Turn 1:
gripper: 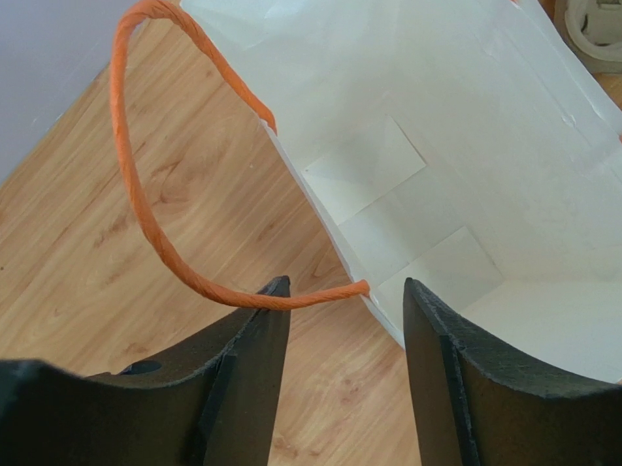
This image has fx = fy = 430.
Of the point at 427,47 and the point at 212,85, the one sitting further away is the point at 212,85.
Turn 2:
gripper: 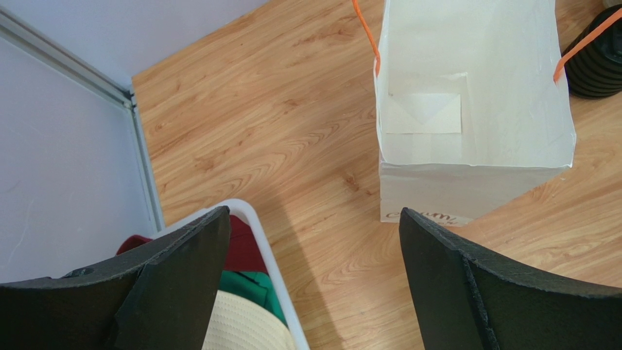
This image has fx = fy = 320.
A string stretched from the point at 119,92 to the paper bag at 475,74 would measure 682 mm.
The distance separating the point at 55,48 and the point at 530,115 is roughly 713 mm.
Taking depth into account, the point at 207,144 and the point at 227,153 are 47 mm apart.
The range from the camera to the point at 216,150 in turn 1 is 459 mm.
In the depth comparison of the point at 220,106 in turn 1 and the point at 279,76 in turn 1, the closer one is the point at 279,76 in turn 1.
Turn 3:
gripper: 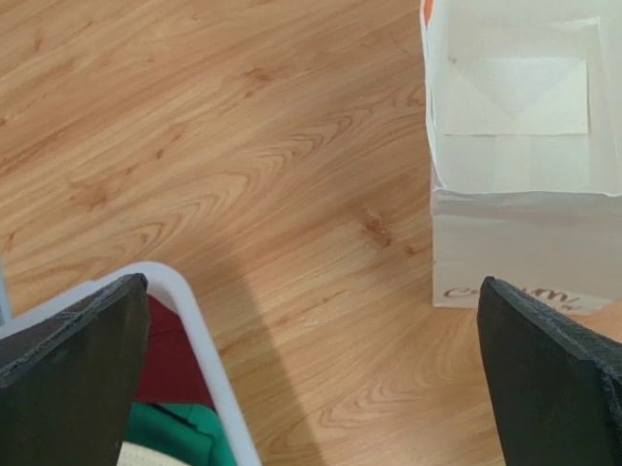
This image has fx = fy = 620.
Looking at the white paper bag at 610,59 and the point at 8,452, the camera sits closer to the point at 8,452.
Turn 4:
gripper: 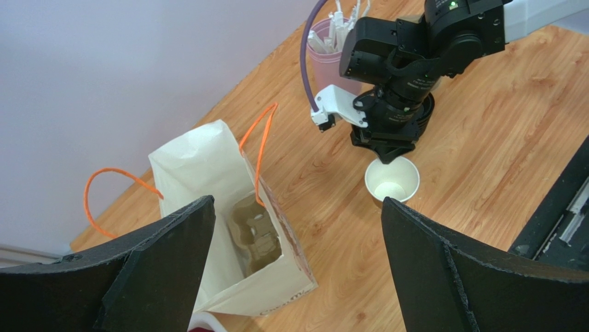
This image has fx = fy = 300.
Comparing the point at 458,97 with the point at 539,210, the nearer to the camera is the point at 539,210.
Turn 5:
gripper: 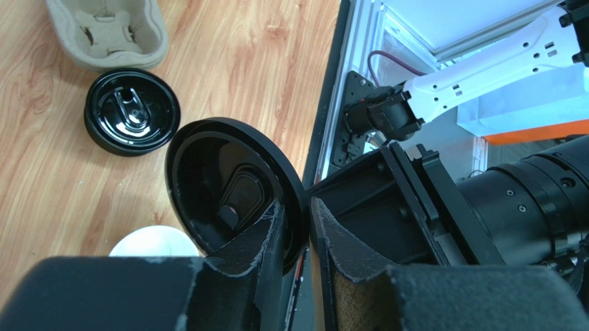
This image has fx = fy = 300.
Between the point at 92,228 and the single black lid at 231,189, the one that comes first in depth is the single black lid at 231,189.
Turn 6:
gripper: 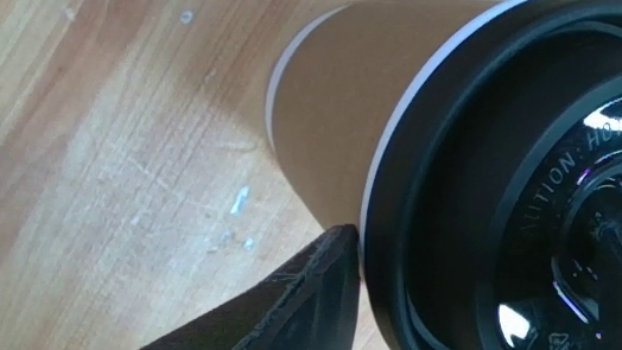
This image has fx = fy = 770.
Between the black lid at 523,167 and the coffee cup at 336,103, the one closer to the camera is the black lid.
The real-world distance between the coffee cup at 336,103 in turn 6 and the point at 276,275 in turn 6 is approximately 55 mm.
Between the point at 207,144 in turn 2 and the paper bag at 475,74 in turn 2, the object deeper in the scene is the point at 207,144 in turn 2.
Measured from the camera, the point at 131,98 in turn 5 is 317 mm away.
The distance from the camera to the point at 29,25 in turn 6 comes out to 196 mm.
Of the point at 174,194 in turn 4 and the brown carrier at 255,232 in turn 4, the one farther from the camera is the brown carrier at 255,232 in turn 4.
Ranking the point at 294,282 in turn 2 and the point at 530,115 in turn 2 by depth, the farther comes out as the point at 294,282 in turn 2.
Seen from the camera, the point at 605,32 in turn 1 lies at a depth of 374 mm.
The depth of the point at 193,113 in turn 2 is 600 mm.
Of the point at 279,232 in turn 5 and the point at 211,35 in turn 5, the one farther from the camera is the point at 211,35 in turn 5.
